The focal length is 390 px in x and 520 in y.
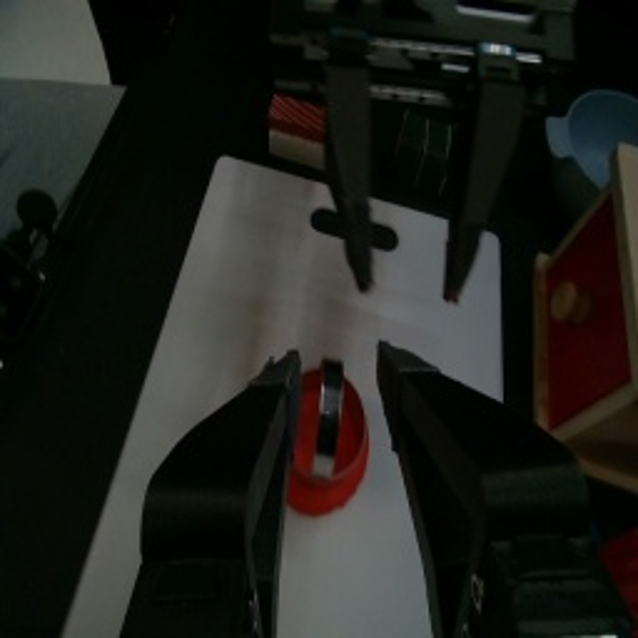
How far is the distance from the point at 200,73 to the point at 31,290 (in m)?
0.221

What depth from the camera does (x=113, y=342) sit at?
0.301 m

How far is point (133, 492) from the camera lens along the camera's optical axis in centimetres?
27.1

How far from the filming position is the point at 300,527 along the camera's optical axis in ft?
0.890

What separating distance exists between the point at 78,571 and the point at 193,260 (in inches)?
7.30

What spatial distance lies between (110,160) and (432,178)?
30.0 centimetres

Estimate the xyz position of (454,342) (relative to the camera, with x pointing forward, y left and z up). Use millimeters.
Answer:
(325, -115, -14)

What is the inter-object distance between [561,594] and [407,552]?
22.6 cm

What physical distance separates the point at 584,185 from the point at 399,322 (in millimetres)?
201

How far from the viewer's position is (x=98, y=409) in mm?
285

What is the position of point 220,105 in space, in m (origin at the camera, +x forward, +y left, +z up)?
(0.383, 0.095, 0.158)

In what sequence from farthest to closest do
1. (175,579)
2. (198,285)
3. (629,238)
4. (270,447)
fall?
(198,285)
(629,238)
(270,447)
(175,579)

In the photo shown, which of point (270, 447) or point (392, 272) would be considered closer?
point (270, 447)

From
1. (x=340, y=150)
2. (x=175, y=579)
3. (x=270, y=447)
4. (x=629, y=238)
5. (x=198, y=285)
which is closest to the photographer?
(x=175, y=579)

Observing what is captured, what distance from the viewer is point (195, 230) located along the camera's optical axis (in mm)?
337

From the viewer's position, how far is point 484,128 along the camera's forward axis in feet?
0.530

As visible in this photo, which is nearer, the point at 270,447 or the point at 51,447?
the point at 270,447

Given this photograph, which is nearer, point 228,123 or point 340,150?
point 340,150

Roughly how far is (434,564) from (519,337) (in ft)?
0.899

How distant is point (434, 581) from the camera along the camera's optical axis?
0.100 metres

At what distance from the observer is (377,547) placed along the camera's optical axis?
0.888 ft

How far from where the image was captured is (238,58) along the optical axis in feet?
1.327

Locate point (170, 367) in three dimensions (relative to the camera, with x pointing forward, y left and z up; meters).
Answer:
(0.299, 0.112, -0.028)
